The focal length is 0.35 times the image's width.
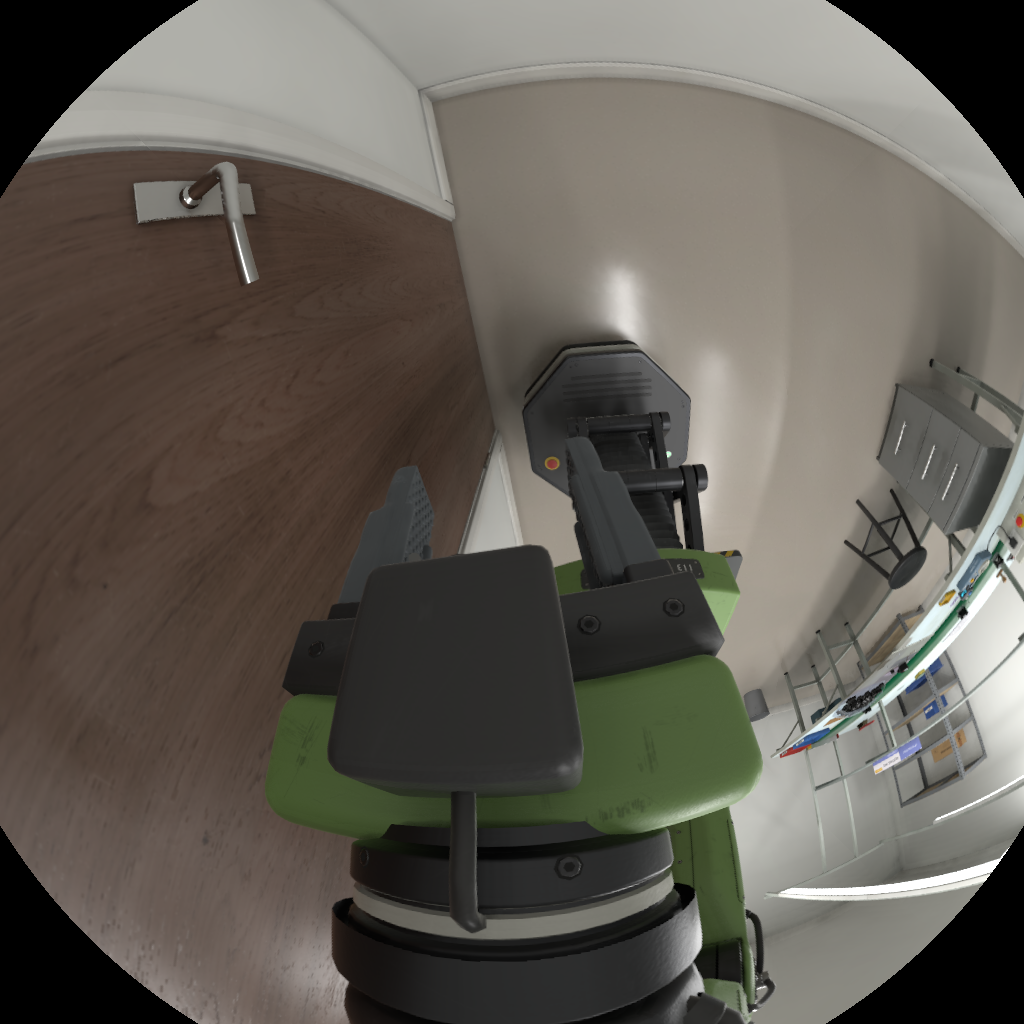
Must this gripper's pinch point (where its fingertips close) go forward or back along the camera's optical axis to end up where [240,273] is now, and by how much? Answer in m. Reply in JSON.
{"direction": "forward", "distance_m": 0.022}

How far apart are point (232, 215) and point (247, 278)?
0.188 ft

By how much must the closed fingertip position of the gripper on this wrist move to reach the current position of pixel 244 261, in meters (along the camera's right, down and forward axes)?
(-0.197, -0.176, 0.017)

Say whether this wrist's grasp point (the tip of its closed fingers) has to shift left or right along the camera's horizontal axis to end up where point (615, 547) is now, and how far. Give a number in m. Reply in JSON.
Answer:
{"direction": "right", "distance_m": 0.035}

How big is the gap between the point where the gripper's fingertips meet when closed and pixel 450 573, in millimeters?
106

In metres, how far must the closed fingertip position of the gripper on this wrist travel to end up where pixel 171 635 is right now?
0.258

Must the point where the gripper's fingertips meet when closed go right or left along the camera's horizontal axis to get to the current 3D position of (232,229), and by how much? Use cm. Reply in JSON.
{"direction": "left", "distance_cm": 20.2}

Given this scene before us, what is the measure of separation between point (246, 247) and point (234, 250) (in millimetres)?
10

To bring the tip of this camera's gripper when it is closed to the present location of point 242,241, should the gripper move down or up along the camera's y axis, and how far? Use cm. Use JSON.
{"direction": "up", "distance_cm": 19.0}

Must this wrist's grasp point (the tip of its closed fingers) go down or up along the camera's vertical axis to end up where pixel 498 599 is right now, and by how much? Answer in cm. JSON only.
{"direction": "down", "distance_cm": 2.7}

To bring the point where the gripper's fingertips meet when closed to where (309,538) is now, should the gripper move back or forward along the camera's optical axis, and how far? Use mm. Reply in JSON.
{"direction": "forward", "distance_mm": 188}

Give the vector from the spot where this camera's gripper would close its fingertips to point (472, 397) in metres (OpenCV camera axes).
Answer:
(-0.112, -0.331, 0.894)

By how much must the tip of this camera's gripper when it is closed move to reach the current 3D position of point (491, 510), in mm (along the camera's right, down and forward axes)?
(-60, 10, 1023)

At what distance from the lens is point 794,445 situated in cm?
122.7

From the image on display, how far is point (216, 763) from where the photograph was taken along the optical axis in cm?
16.8

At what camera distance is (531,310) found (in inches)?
42.27

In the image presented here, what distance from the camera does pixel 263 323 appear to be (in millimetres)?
267

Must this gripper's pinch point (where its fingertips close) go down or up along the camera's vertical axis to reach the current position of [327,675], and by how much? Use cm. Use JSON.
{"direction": "down", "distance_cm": 5.0}

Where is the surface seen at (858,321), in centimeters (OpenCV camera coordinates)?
(140.8, -77.4, 83.3)
